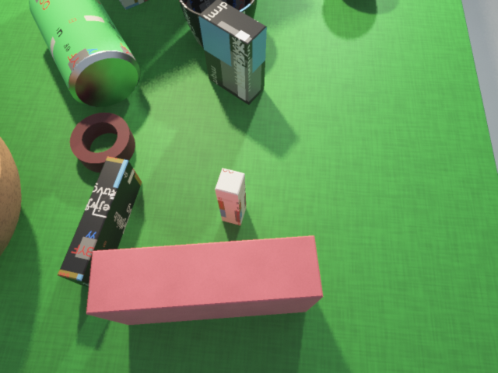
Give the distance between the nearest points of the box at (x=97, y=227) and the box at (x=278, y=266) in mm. 19
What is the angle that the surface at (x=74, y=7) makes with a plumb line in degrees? 79
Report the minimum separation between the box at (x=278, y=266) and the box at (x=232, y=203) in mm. 37
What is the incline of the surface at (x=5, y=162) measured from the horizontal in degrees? 87
